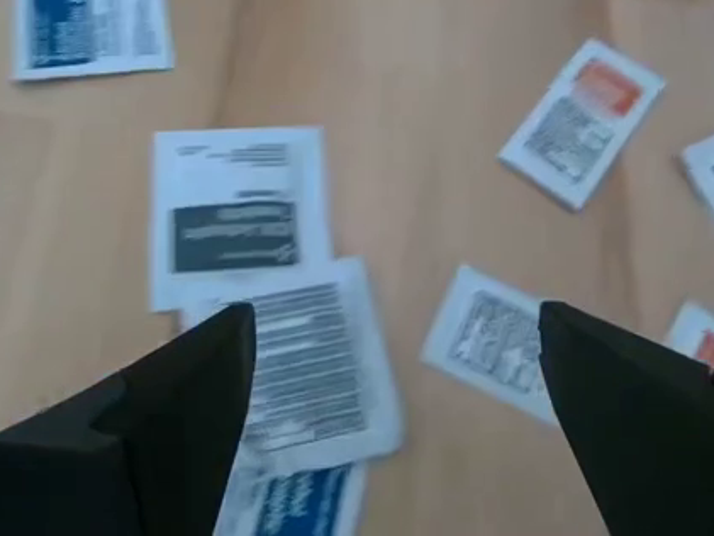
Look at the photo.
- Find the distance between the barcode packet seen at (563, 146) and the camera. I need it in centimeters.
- 18.3cm
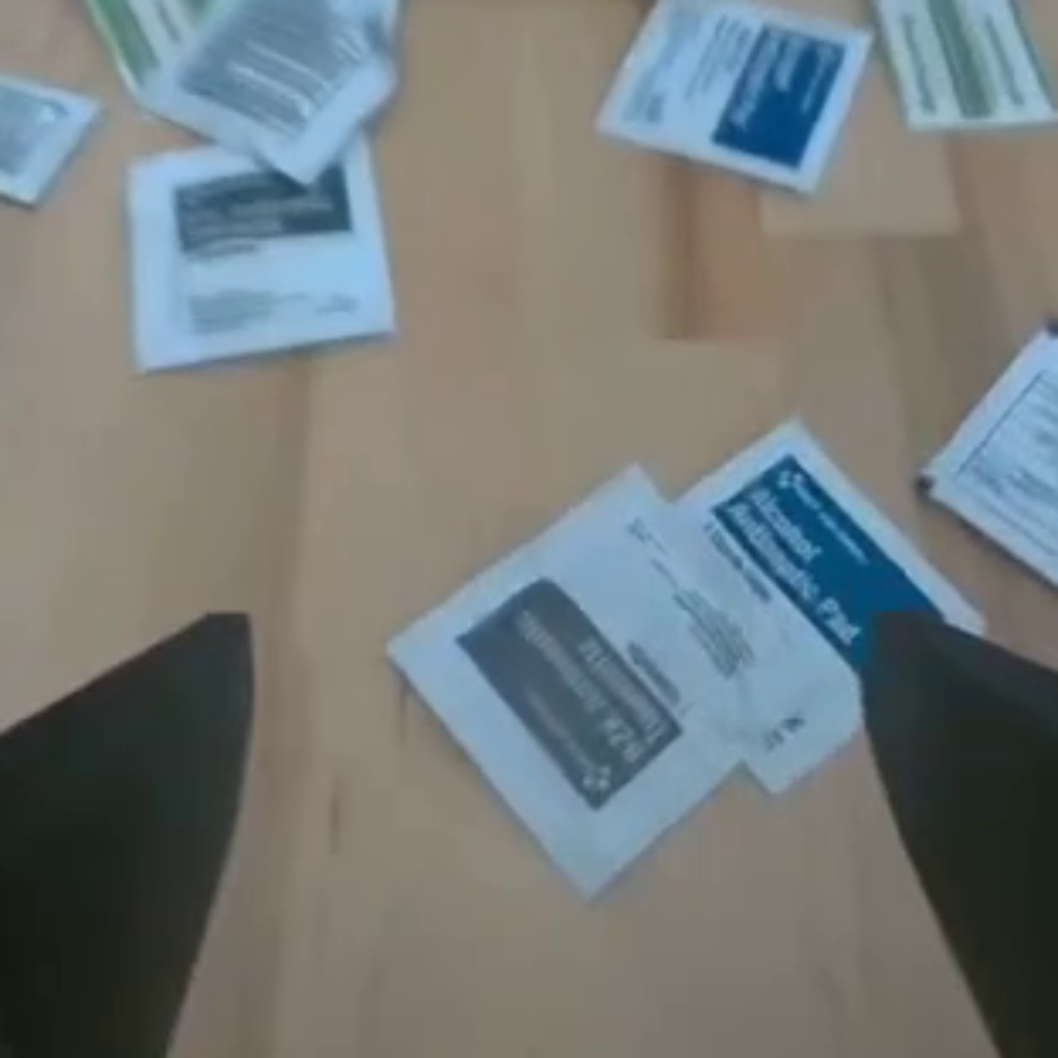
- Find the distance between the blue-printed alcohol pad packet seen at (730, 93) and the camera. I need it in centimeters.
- 24.5cm
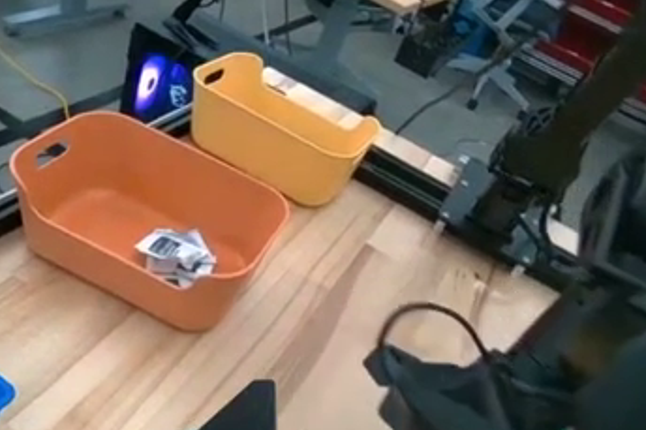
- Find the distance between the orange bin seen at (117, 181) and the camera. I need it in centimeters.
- 57.1cm
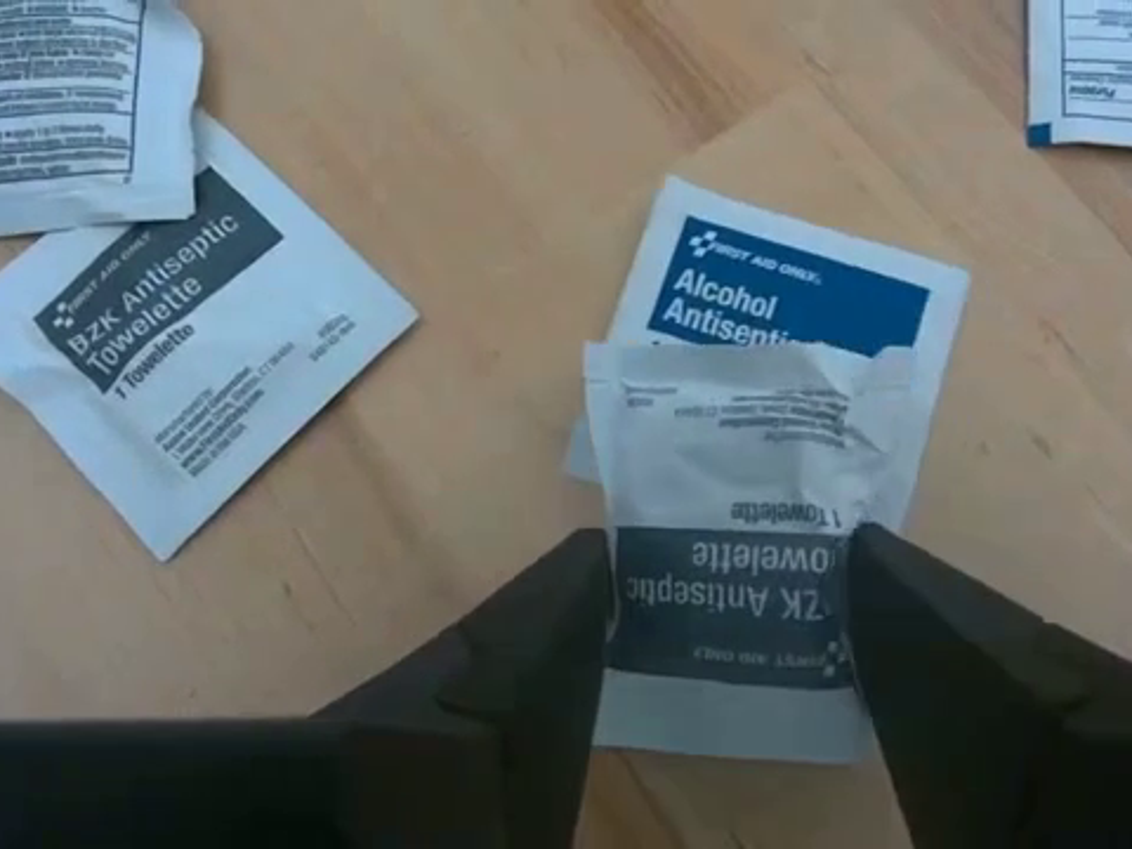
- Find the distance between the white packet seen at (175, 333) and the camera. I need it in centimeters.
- 11.9cm
